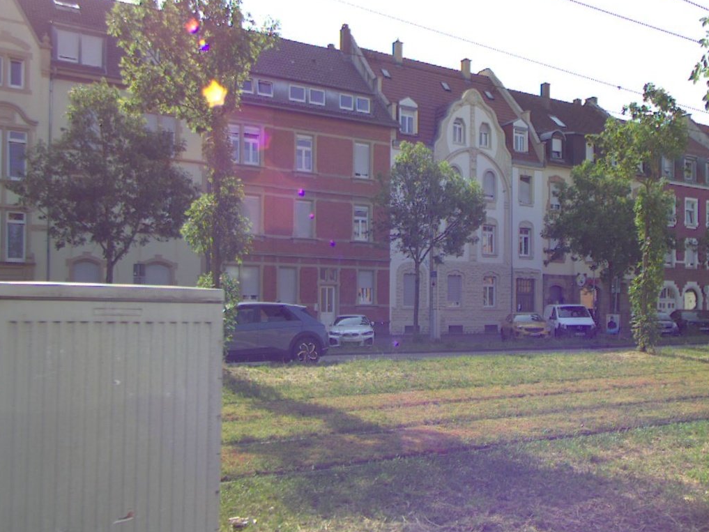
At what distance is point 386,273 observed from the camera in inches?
1590

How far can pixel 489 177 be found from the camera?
44.6 m

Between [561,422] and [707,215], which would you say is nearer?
[561,422]

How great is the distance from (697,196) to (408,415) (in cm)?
5405

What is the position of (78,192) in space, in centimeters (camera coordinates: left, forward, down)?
(1023, 2579, -260)

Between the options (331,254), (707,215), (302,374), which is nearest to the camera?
(302,374)

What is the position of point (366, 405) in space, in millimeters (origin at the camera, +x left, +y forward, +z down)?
(-173, 9964, 1958)

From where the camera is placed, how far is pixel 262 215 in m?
36.5

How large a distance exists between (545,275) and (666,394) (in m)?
36.5

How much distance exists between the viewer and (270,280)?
36.7 m

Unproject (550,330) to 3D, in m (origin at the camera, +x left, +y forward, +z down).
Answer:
(-8.73, 30.33, 2.77)

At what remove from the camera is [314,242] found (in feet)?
125

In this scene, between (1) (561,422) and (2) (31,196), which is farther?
(2) (31,196)

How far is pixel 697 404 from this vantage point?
10068 mm

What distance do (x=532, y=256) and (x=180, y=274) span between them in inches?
936

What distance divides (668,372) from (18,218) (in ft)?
90.5

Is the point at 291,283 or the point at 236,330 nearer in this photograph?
the point at 236,330

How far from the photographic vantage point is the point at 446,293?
42.6m

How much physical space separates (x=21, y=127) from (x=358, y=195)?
17507mm

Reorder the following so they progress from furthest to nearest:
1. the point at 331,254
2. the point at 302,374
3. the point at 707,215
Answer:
the point at 707,215
the point at 331,254
the point at 302,374

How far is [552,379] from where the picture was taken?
13171mm

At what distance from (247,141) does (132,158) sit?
13.1m

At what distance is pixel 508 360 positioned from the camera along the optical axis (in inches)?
644
